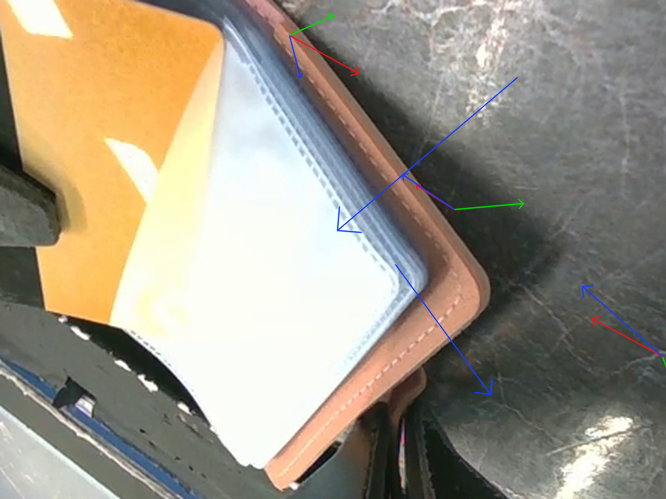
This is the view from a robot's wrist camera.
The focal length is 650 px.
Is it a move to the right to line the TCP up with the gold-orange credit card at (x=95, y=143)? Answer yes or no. no
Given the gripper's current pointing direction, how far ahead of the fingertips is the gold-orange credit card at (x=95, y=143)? Along the tool axis, the gold-orange credit card at (x=95, y=143) sits beyond the tool tip by 1.0 inches.
